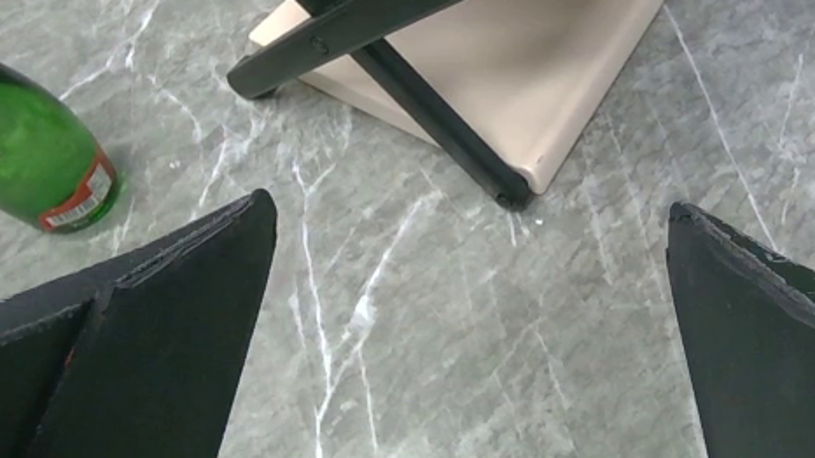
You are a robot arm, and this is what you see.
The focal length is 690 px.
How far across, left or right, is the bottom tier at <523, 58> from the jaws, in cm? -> Right by 2.2 cm.
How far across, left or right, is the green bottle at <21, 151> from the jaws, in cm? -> Left by 26.4 cm.
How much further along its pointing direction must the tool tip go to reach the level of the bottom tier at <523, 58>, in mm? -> 273 mm.
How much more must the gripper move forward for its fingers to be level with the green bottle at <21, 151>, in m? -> 0.151 m.
